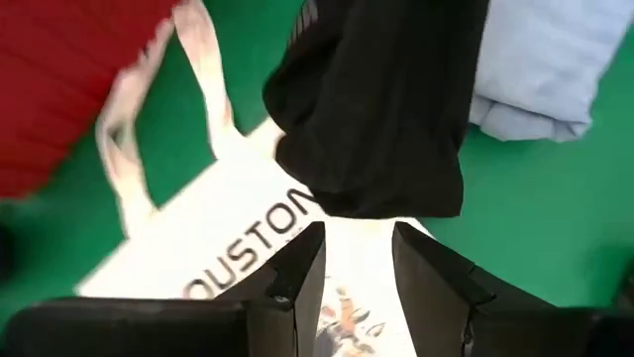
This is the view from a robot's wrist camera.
[request] Along the viewing direction, how far away is the spot at pixel <485, 202>?
A. 109.3 centimetres
B. 31.5 centimetres
C. 72.2 centimetres
D. 47.7 centimetres
[reply] B
[request] Give me the direct distance from the spot at pixel <598, 196> to the spot at pixel <88, 108>.
A. 52.7 centimetres
B. 419.6 centimetres
C. 210.2 centimetres
D. 105.3 centimetres
[reply] A
[request] The spot at pixel <256, 241> is how far from the spot at pixel <401, 315>?
A. 8.2 centimetres
B. 15.7 centimetres
[reply] B
[request] How far is the spot at pixel <401, 315> from me, looking through this camera?
A. 30.1 centimetres
B. 19.0 centimetres
[reply] A
[request] Compute the norm of the vector from the spot at pixel <137, 254> to the spot at pixel <185, 141>.
A. 5.0 centimetres
B. 8.0 centimetres
C. 20.1 centimetres
D. 12.7 centimetres
[reply] D
[request] distance camera the spot at pixel <598, 196>
A. 49.2 centimetres
B. 31.0 centimetres
[reply] B
[request] The spot at pixel <256, 241> — depth?
A. 66.6 centimetres
B. 139.0 centimetres
C. 290.2 centimetres
D. 31.9 centimetres
[reply] D
